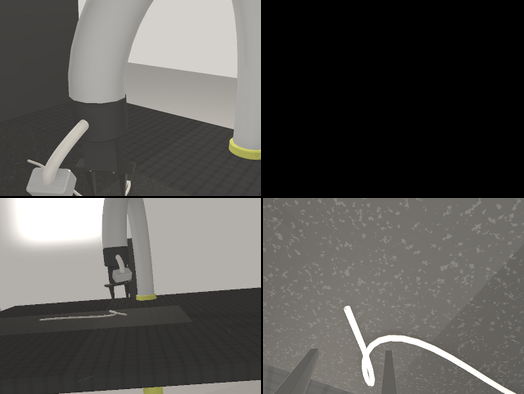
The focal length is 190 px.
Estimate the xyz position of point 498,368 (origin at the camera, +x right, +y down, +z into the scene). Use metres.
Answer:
(0.105, 0.072, 0.191)

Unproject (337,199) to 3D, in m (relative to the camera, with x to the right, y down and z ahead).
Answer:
(-0.033, -0.057, 0.112)

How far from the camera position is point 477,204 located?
4.23 inches

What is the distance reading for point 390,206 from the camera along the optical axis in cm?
11.2

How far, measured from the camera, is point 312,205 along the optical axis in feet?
0.378

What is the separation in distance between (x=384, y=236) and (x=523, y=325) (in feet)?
0.435

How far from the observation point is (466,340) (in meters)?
0.172

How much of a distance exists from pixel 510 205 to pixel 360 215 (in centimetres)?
8.6

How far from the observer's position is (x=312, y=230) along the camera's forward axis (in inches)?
4.90

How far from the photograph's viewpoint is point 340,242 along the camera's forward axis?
0.128m

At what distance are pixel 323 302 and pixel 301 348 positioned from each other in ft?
0.244

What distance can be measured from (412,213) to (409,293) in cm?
5.8

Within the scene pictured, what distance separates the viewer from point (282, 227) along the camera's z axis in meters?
0.125

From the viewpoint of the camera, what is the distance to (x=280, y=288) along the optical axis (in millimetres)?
156

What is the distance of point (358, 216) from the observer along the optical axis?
117 millimetres

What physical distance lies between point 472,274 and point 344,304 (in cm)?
10.3

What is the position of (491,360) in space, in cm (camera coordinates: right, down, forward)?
(9.5, 6.2, 18.5)
